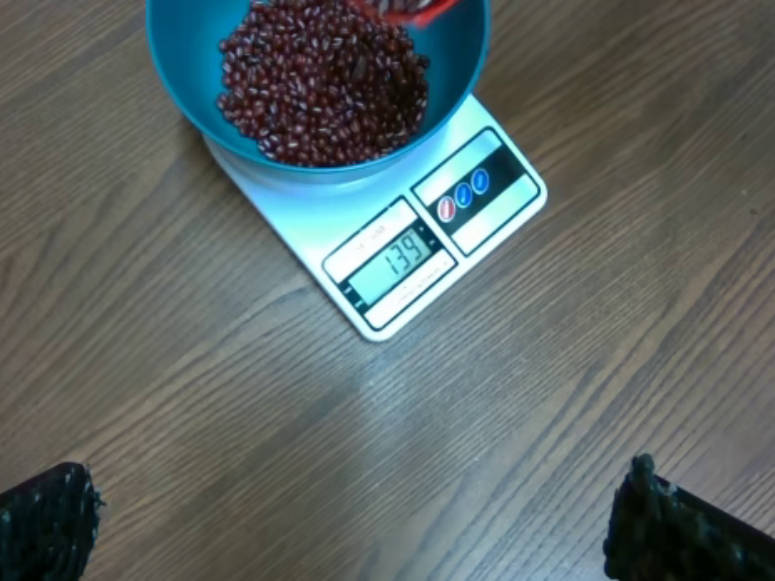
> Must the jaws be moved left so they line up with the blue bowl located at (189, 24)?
yes
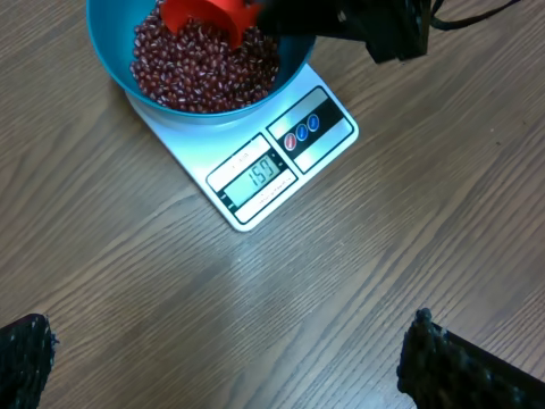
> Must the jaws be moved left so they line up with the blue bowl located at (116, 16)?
yes
